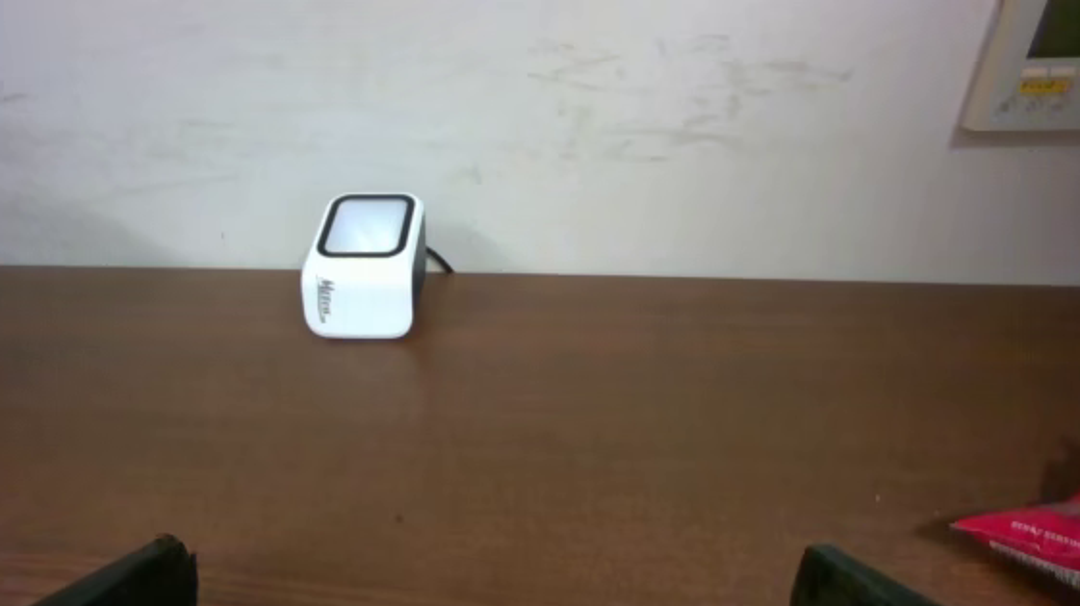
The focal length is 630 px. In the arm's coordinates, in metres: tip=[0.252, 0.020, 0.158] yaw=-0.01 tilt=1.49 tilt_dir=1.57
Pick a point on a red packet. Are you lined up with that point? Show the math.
Red packet: at (1054, 539)
Going straight down, the gripper lands: below the image
Gap right in the image ≈ 0.243 m
Gap up in the image ≈ 0.133 m
Image right, in the arm's axes = (cos(yaw), sin(yaw)) = (cos(-0.01), sin(-0.01)) = (1.000, -0.010)
Image up, in the arm's axes = (-sin(yaw), cos(yaw)) = (0.010, 1.000)
Move = gap right · image right + gap up · image up = 0.243 · (1.000, -0.010) + 0.133 · (0.010, 1.000) = (0.244, 0.131) m
New position = tip + move = (0.252, 0.020) + (0.244, 0.131) = (0.496, 0.151) m
Length of the move = √(0.244² + 0.131²) = 0.277 m
Lined up (within 0.02 m)? 0.277 ≥ 0.02, so no
